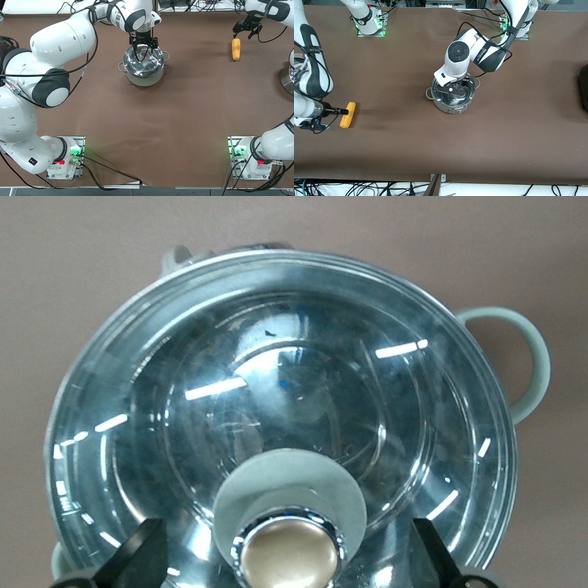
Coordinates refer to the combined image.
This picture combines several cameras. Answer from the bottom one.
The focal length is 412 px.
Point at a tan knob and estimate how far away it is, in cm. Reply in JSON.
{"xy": [287, 562], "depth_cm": 15.8}
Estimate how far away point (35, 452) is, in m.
0.347
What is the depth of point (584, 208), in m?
0.319
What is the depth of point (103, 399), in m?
0.213
